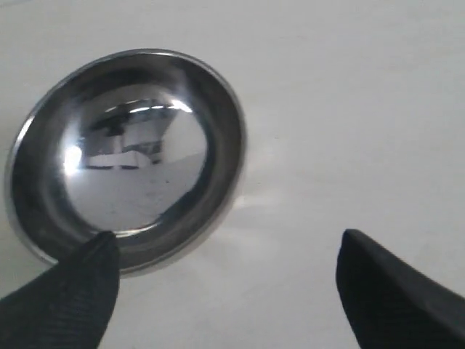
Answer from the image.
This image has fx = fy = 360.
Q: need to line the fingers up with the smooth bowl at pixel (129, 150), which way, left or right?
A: left
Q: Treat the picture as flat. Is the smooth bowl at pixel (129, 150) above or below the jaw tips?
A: above
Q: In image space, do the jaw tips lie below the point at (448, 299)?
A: no
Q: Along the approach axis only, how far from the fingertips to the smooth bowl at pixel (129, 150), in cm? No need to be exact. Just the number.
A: 11
